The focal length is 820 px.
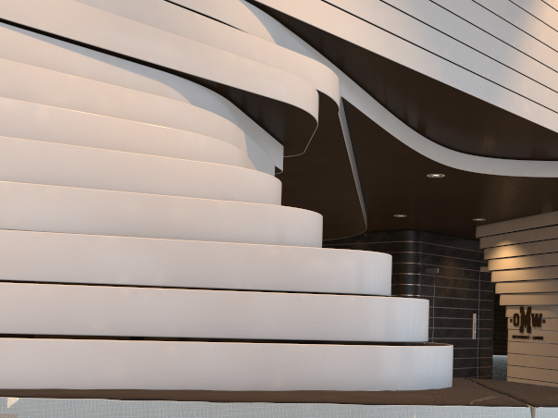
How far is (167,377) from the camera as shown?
2.69m

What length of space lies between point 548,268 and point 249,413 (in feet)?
31.4

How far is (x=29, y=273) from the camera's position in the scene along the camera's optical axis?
9.20 feet

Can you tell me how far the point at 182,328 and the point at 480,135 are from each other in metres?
5.29

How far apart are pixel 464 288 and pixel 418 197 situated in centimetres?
353

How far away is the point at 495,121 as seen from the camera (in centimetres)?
702

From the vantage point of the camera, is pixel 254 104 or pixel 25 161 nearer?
pixel 25 161

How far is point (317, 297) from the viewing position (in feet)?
9.77

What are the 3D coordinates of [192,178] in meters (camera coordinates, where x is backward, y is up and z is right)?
(-3.37, 0.12, -0.35)

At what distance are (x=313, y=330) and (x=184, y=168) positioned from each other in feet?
2.90

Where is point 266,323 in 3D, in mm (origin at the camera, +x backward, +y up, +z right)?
(-2922, -412, -44)

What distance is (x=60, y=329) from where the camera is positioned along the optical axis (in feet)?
9.04

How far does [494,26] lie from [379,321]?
4.19m

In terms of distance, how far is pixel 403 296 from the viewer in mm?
13520

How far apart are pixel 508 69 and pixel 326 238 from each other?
732 centimetres

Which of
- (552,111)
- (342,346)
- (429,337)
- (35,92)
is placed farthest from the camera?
(429,337)

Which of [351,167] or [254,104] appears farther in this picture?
[351,167]

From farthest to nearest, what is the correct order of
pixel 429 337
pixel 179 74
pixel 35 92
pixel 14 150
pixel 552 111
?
pixel 429 337 → pixel 552 111 → pixel 179 74 → pixel 35 92 → pixel 14 150

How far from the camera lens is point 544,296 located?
11318 mm

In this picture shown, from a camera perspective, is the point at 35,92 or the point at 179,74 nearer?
the point at 35,92

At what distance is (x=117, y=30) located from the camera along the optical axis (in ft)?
12.6

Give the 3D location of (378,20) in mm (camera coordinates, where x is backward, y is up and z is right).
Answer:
(-5420, 1206, 648)

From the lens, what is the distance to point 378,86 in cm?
613
